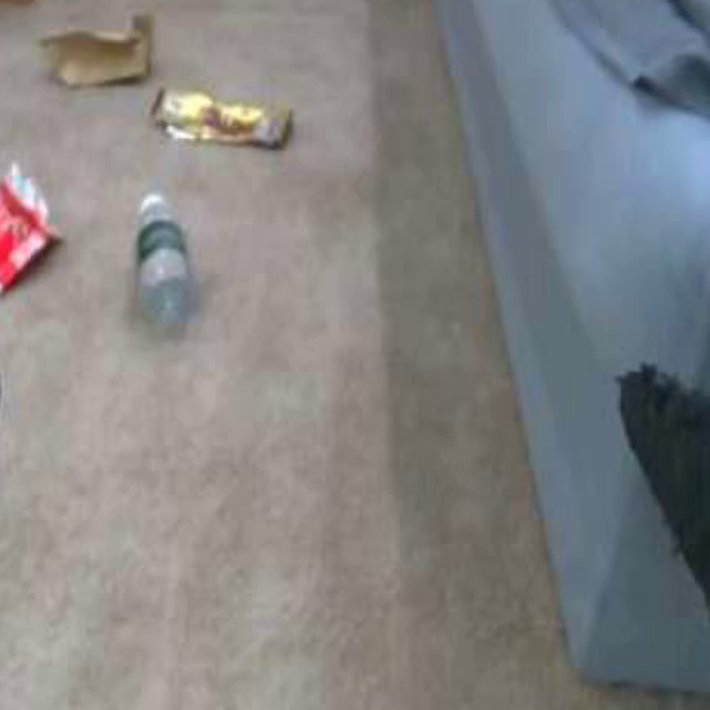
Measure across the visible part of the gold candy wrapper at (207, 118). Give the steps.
Real size ≈ 21.0 cm
Edges: (152, 109), (290, 132)
Size in the image = √((290 - 152)² + (132 - 109)²) = 140 px
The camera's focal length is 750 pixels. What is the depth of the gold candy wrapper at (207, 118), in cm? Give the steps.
Distance from the camera = focal length × real size / size in the image = 750 × 21.0 / 140 = 112.5 cm
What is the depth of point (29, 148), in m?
1.070
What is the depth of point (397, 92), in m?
1.167
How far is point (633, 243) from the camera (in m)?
0.373
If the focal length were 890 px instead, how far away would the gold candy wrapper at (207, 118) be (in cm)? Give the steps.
Distance from the camera = focal length × real size / size in the image = 890 × 21.0 / 140 = 133.5 cm
